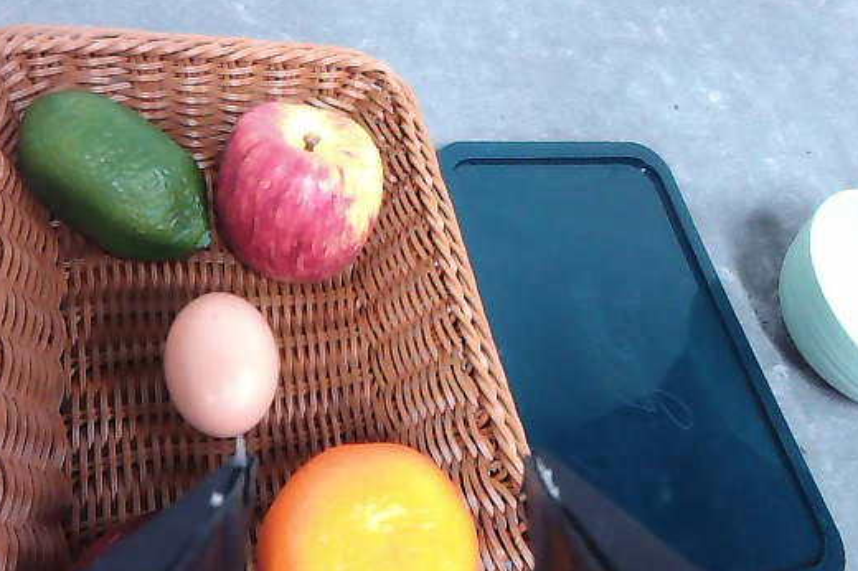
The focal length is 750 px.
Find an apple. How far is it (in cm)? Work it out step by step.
Pixel: (301, 172)
Opposite edges: (281, 280), (315, 108)
Size in the image = sqrt((315 - 281)**2 + (280 - 108)**2) = 175 px
Real size ~ 7.5 cm
Depth = focal length * real size / size in the image = 750 * 7.5 / 175 = 32.1 cm
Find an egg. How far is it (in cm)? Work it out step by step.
Pixel: (220, 353)
Opposite edges: (221, 292), (221, 436)
Size in the image = 436 - 292 = 144 px
Real size ~ 5.7 cm
Depth = focal length * real size / size in the image = 750 * 5.7 / 144 = 29.7 cm
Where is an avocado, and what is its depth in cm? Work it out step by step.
Pixel: (109, 174)
Opposite edges: (80, 230), (152, 126)
Size in the image = sqrt((152 - 80)**2 + (230 - 126)**2) = 126 px
Real size ~ 5.2 cm
Depth = focal length * real size / size in the image = 750 * 5.2 / 126 = 31.0 cm
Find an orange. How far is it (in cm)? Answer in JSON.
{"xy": [367, 552], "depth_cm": 24.5}
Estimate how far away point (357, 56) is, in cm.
36.2
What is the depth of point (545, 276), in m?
0.41
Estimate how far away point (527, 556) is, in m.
0.27
